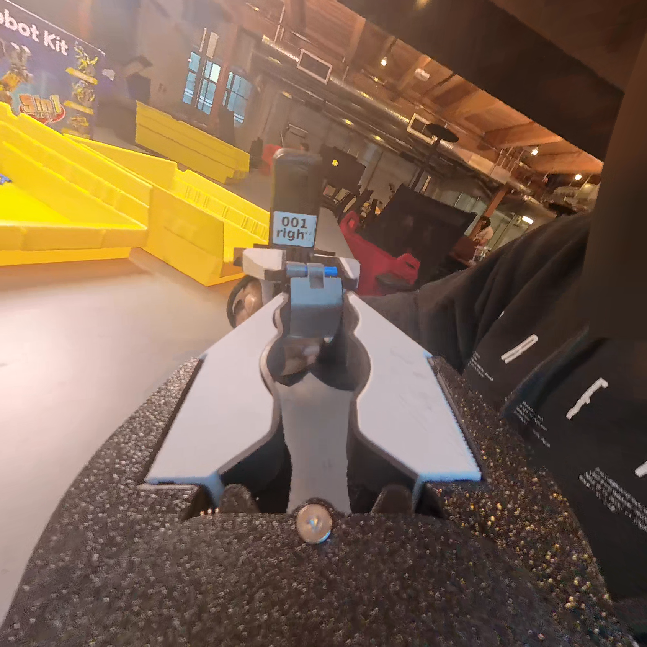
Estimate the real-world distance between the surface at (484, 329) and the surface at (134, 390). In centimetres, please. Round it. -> Roughly 34 cm in a straight line.
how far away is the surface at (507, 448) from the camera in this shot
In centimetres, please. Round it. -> About 7 cm.
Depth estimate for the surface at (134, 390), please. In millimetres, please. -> The camera is 247 mm from the surface at (134, 390).
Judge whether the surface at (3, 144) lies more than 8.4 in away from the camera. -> yes
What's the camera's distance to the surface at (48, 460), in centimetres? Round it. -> 18 cm or so.
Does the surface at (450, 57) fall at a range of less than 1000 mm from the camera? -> no
